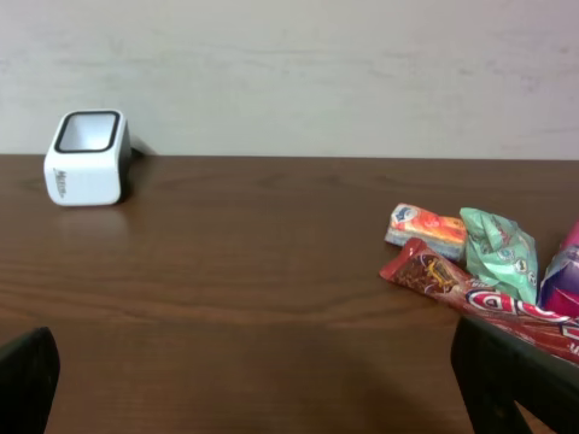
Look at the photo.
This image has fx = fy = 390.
How big is the sideways gap from the hand to the green packet at 501,257, and which way?
[a] 21.9 cm right
[b] 21.9 cm left
-> a
Estimate how much forward motion is left before the fingertips draw level with the green packet at 501,257.
[a] 34.4 cm
[b] 22.1 cm
-> b
